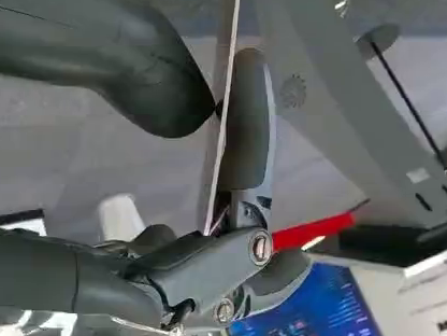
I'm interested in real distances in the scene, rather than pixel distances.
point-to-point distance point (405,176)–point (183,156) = 1.81 m.
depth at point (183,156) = 2.75 m.
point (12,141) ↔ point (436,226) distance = 1.61 m.
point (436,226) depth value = 1.00 m.
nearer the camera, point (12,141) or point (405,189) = Point (405,189).
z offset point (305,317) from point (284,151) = 3.88 m.
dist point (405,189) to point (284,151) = 2.39 m.
